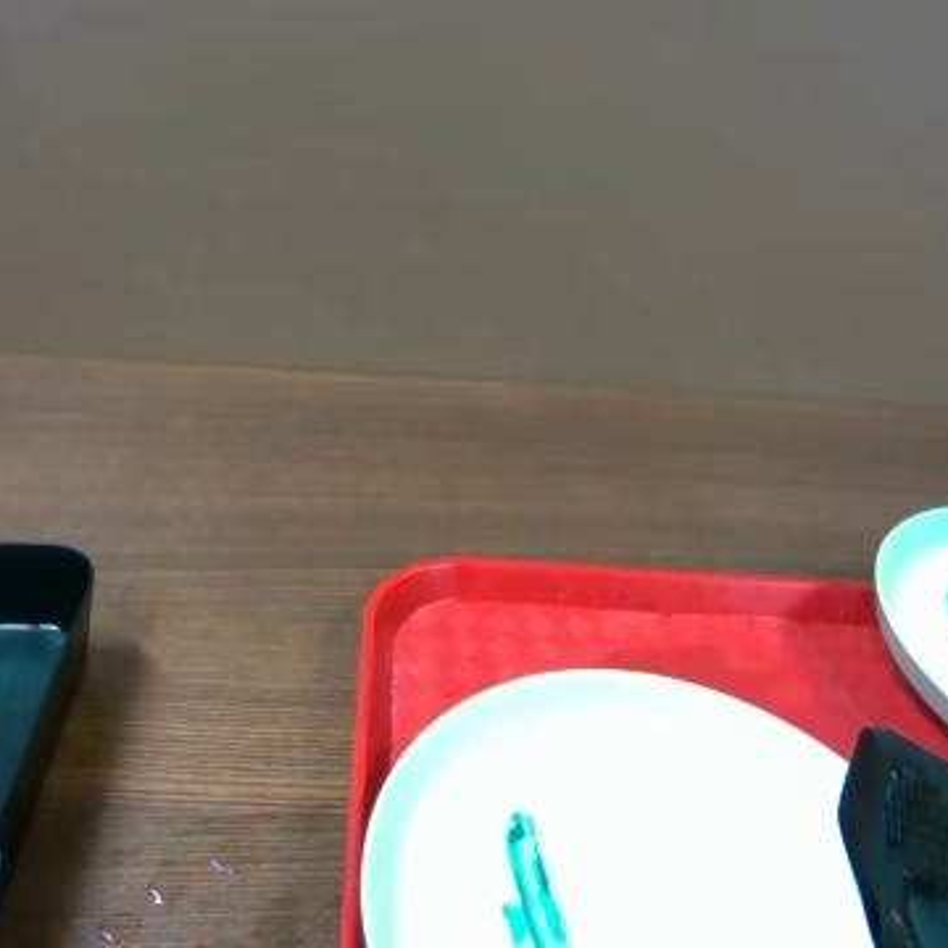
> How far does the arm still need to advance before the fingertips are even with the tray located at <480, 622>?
24.5cm.
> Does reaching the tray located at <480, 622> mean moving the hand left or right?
Right.
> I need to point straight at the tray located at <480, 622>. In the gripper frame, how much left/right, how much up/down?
Right by 2.7cm, then down by 15.5cm.
